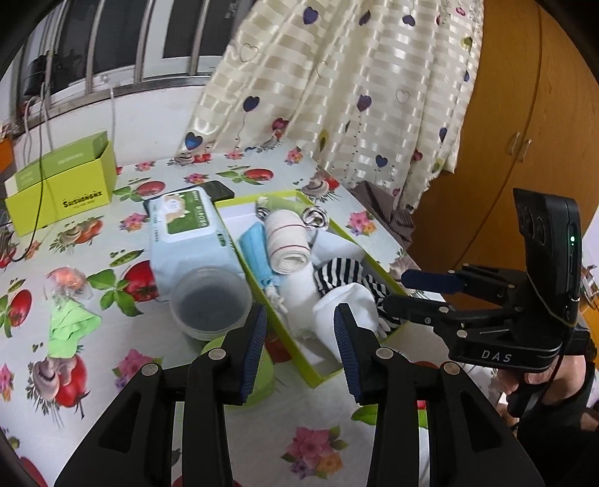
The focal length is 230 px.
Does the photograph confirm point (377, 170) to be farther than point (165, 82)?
Yes

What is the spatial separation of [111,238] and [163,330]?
19.4cm

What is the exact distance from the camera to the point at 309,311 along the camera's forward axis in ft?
0.73

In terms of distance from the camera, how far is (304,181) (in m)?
0.48

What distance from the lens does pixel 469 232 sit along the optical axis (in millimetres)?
764

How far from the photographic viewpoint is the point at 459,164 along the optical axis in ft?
2.41

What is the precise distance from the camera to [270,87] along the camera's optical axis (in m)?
0.44

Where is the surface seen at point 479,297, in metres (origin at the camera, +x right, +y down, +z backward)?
(0.162, 0.041, -0.156)

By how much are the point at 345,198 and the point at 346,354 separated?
371mm

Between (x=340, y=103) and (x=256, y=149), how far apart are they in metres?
0.27

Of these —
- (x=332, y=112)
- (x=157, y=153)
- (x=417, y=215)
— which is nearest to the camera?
(x=157, y=153)

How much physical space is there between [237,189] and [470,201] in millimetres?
886

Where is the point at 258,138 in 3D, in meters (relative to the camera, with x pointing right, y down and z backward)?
(-0.108, -0.309, -0.568)

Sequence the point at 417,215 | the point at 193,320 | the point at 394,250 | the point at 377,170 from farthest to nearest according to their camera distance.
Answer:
the point at 417,215 → the point at 377,170 → the point at 394,250 → the point at 193,320

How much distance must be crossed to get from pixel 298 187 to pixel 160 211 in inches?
11.85

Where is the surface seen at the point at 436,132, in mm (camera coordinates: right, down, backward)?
(516, -445, -660)

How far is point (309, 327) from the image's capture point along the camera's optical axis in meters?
0.21

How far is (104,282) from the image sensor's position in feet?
0.70

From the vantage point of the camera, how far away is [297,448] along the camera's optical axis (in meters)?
0.14

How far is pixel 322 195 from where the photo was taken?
0.45 m

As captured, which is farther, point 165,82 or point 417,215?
point 417,215

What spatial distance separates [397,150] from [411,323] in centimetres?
67.7

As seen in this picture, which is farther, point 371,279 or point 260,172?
point 260,172
